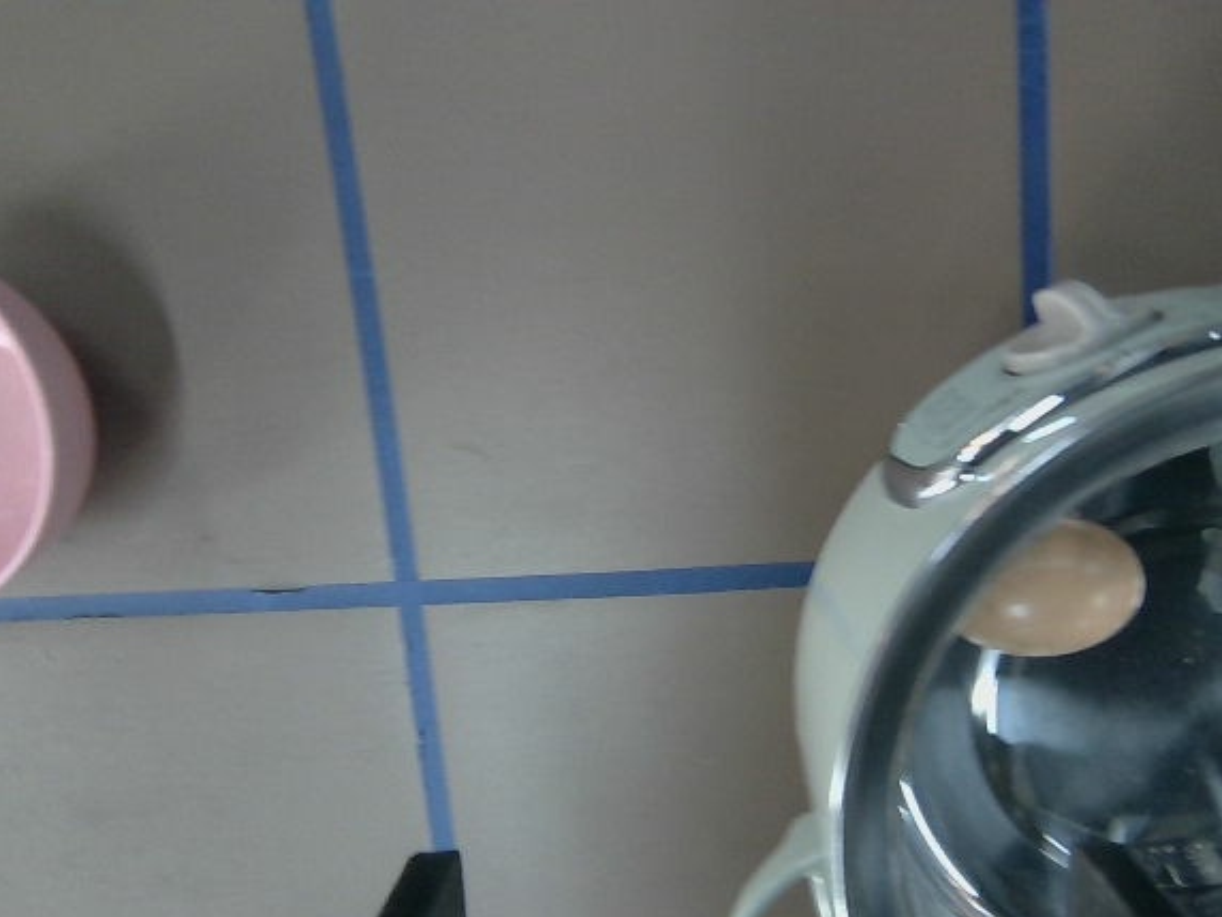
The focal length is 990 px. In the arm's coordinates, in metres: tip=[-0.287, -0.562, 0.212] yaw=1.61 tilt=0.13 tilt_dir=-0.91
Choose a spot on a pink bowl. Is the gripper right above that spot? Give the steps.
Pink bowl: pixel (41, 407)
Going straight down, the gripper lands at: (774, 566)
Offset right in the picture ≈ -0.242 m
Offset up in the picture ≈ 0.065 m
Picture right, in the arm's axes = (cos(yaw), sin(yaw)) = (cos(1.61), sin(1.61)) = (-0.039, 0.999)
Picture up, in the arm's axes = (-sin(yaw), cos(yaw)) = (-0.999, -0.039)
Move = offset right × picture right + offset up × picture up = -0.242 × (-0.039, 0.999) + 0.065 × (-0.999, -0.039) = (-0.055, -0.244) m
Goal = tip + move = (-0.287, -0.562) + (-0.055, -0.244) = (-0.342, -0.806) m
Distance to move = √((-0.055)² + (-0.244)²) = 0.250 m
Lined up (within 0.02 m)? 0.250 ≥ 0.02, so no
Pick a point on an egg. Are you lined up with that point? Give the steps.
Egg: pixel (1071, 588)
Going straight down, the gripper lands at: (774, 566)
Offset right in the picture ≈ 0.086 m
Offset up in the picture ≈ 0.013 m, after correcting for the viewing angle (in raw pixels, the point is below the landing spot)
Picture right, in the arm's axes = (cos(yaw), sin(yaw)) = (cos(1.61), sin(1.61)) = (-0.039, 0.999)
Picture up, in the arm's axes = (-sin(yaw), cos(yaw)) = (-0.999, -0.039)
Move = offset right × picture right + offset up × picture up = 0.086 × (-0.039, 0.999) + 0.013 × (-0.999, -0.039) = (-0.016, 0.085) m
Goal = tip + move = (-0.287, -0.562) + (-0.016, 0.085) = (-0.303, -0.477) m
Distance to move = √((-0.016)² + 0.085²) = 0.086 m
Lined up (within 0.02 m)? 0.086 ≥ 0.02, so no
